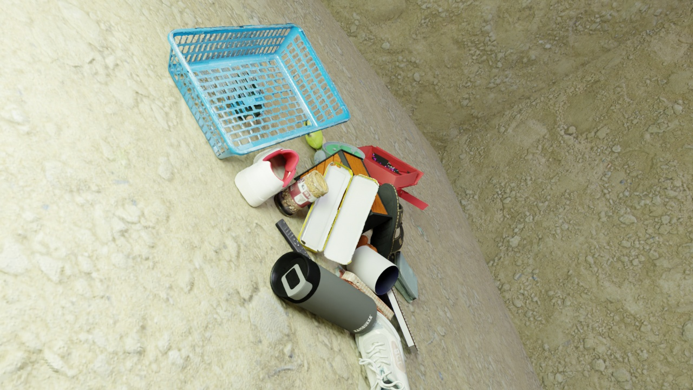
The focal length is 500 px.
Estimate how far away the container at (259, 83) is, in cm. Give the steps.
Edges: (185, 101), (319, 57)
Physical size across the view ≈ 28.9 cm
Size in pixels = √((319 − 185)² + (101 − 57)²) = 141 px
Distance = focal length × physical size / size in pixels = 500 × 28.9 / 141 = 102.5 cm
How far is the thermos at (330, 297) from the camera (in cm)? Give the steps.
Edges: (272, 266), (375, 318)
Physical size across the view ≈ 21.8 cm
Size in pixels = √((375 − 272)² + (318 − 266)²) = 115 px
Distance = focal length × physical size / size in pixels = 500 × 21.8 / 115 = 94.8 cm
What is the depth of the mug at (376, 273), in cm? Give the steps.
Edges: (352, 255), (394, 284)
Physical size across the view ≈ 12.0 cm
Size in pixels = √((394 − 352)² + (284 − 255)²) = 51 px
Distance = focal length × physical size / size in pixels = 500 × 12.0 / 51 = 117.6 cm
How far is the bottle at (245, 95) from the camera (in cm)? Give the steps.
Edges: (247, 70), (247, 126)
Physical size across the view ≈ 12.3 cm
Size in pixels = 126 − 70 = 56 px
Distance = focal length × physical size / size in pixels = 500 × 12.3 / 56 = 109.8 cm
